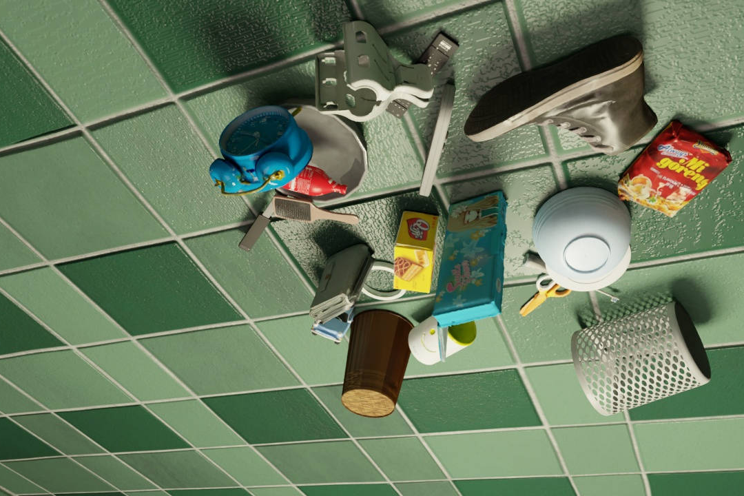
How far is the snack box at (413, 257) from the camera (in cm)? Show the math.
Endpoints: (418, 212), (411, 291)
Actual size: about 12.9 cm
Size in pixels = sqrt((418 - 411)^2 + (291 - 212)^2) = 79 px
Focal length: about 630 px
Distance = focal length * actual size / size in pixels = 630 * 12.9 / 79 = 102.9 cm
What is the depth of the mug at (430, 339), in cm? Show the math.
Endpoints: (412, 355), (474, 322)
Actual size: about 13.1 cm
Size in pixels = sqrt((474 - 412)^2 + (355 - 322)^2) = 70 px
Distance = focal length * actual size / size in pixels = 630 * 13.1 / 70 = 117.9 cm
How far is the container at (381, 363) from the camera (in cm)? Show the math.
Endpoints: (383, 309), (369, 417)
Actual size: about 20.8 cm
Size in pixels = sqrt((383 - 369)^2 + (417 - 309)^2) = 109 px
Distance = focal length * actual size / size in pixels = 630 * 20.8 / 109 = 120.2 cm
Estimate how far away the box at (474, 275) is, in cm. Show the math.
Endpoints: (455, 203), (443, 360)
Actual size: about 23.2 cm
Size in pixels = sqrt((455 - 443)^2 + (360 - 203)^2) = 157 px
Distance = focal length * actual size / size in pixels = 630 * 23.2 / 157 = 93.1 cm
